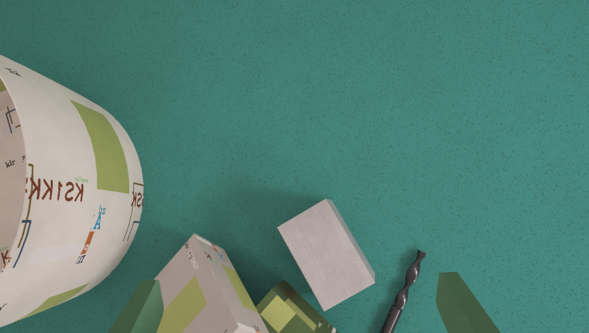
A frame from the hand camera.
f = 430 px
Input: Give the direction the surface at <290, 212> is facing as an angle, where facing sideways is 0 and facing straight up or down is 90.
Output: approximately 90°
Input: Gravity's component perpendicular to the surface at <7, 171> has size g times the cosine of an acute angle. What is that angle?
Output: approximately 0°
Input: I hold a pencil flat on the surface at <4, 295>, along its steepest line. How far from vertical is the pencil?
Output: approximately 1°
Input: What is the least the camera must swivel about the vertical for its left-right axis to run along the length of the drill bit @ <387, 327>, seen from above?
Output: approximately 65°
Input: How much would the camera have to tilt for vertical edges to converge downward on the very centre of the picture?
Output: approximately 12°
